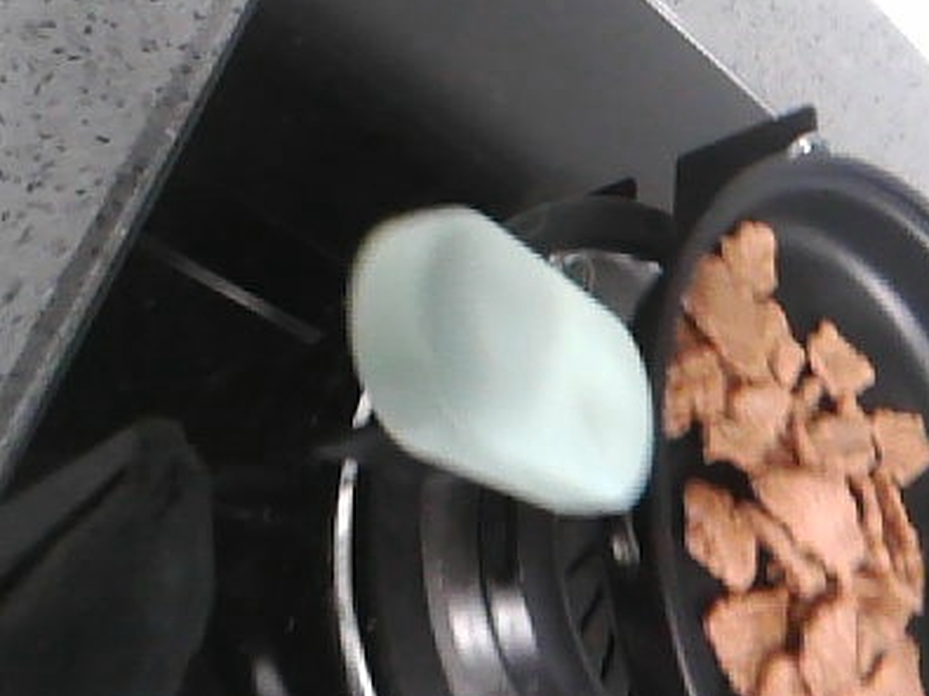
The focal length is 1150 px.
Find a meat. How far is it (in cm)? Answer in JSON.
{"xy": [720, 532], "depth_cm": 23.9}
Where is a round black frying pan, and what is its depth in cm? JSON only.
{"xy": [871, 262], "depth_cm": 30.9}
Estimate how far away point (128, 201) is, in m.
0.246
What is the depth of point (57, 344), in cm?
22.8
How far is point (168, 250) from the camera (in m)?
0.248
